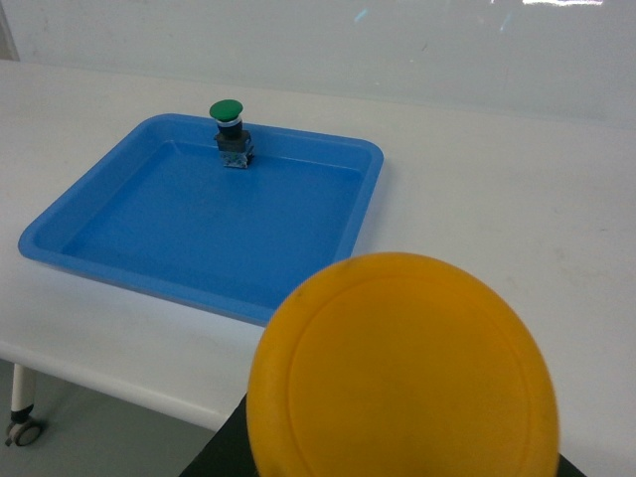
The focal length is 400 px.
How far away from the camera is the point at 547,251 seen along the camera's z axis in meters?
0.40

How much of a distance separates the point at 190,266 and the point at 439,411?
1.195 ft

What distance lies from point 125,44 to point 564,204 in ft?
2.45

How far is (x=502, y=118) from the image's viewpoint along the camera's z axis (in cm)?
55.3

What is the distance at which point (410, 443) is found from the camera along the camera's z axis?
6.3cm

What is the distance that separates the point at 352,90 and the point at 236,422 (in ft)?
2.03

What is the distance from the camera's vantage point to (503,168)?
1.584ft

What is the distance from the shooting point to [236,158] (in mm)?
483

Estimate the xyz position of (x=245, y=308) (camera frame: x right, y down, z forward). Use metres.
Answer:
(-0.065, 0.050, 0.326)

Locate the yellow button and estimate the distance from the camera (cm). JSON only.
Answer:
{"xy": [403, 368], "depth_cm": 6.9}

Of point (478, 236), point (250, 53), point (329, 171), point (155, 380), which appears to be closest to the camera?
point (155, 380)

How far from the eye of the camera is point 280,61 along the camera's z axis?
636 millimetres

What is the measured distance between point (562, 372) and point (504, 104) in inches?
16.10

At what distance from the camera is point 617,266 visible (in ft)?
1.24

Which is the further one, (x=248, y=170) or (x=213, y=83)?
(x=213, y=83)

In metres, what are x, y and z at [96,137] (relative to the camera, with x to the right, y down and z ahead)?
(-0.329, -0.159, 0.568)

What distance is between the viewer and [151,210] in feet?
1.49

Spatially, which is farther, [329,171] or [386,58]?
[386,58]
